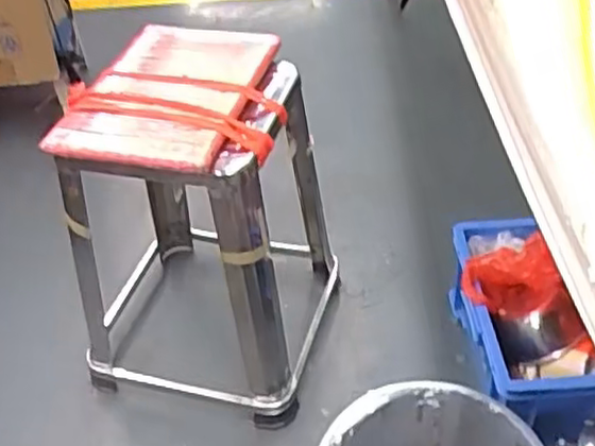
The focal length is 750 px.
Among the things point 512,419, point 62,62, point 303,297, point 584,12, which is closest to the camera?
point 584,12

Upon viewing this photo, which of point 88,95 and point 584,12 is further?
point 88,95

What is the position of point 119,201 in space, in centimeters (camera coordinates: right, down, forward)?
(-37.5, -4.6, 158.3)

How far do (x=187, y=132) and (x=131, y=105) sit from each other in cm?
11.5

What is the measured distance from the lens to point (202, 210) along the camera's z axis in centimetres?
166.4

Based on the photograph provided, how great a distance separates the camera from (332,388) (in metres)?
1.347

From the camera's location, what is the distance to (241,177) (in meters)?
0.988

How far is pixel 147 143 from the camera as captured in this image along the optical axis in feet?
3.280

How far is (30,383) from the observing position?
2216mm

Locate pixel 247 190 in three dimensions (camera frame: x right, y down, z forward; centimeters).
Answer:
(-6.8, -4.3, 100.5)

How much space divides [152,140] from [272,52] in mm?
302

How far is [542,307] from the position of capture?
1156mm

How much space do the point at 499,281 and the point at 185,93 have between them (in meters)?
0.573

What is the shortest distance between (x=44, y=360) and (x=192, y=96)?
1.436 m

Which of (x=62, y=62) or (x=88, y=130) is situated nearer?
(x=88, y=130)

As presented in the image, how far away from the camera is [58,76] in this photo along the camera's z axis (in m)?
2.049

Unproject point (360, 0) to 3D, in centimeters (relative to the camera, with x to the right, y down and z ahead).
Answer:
(22.1, -77.9, 261.2)

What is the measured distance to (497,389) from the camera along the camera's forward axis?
1.105 m

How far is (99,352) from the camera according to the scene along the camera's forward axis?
4.376ft

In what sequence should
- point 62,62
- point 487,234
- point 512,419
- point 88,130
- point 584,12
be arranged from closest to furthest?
1. point 584,12
2. point 512,419
3. point 88,130
4. point 487,234
5. point 62,62

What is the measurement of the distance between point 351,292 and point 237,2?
150.4cm

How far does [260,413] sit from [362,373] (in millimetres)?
209

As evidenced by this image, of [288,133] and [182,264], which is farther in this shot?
[182,264]
